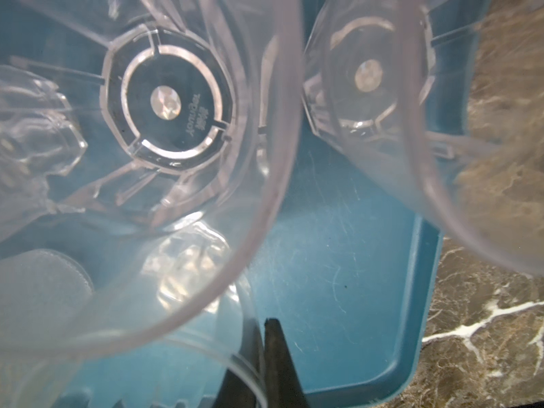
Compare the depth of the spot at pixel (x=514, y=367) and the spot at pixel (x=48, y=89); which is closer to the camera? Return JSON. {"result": "spot at pixel (x=48, y=89)"}
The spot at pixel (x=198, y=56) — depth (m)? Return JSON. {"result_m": 0.102}
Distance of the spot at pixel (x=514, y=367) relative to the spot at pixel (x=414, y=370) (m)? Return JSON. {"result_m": 0.114}
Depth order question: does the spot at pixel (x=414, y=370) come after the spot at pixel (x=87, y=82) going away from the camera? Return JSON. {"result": true}
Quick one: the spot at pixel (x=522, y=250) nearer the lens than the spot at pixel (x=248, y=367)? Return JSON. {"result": false}
